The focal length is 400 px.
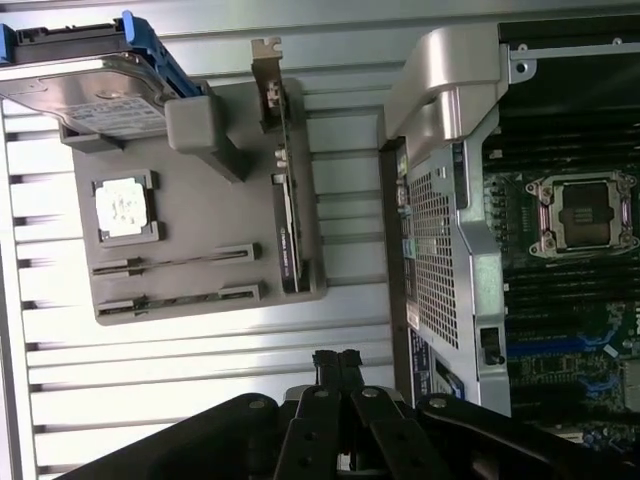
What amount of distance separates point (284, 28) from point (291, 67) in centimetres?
3.8

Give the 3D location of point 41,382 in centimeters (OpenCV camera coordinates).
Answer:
(-26.6, 13.2, 37.3)

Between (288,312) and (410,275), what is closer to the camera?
(410,275)

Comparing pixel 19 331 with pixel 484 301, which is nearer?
pixel 484 301

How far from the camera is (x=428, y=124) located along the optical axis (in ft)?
0.803

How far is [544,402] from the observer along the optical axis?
358 millimetres

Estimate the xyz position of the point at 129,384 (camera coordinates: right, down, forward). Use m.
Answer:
(-0.181, 0.133, 0.373)

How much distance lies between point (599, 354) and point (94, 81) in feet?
1.502

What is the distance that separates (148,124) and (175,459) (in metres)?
0.298

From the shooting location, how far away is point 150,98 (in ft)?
0.880

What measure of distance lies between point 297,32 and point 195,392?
354 millimetres

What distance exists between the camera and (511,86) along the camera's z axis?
20.9 cm

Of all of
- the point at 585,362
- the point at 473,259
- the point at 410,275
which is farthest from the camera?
the point at 585,362

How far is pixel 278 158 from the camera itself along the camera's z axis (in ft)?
0.976

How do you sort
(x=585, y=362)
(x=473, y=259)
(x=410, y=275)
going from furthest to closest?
(x=585, y=362) → (x=410, y=275) → (x=473, y=259)

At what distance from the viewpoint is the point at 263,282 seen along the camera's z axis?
0.360 meters

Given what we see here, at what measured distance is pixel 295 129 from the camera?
36.3 cm

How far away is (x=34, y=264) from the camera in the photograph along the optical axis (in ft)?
1.220

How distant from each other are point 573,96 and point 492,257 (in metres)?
0.201

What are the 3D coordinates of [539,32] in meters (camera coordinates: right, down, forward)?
(0.115, -0.110, 0.202)

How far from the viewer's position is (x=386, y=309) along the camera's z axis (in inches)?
14.61

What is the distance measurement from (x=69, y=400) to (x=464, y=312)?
37.3 cm

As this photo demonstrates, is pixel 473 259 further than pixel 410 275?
No
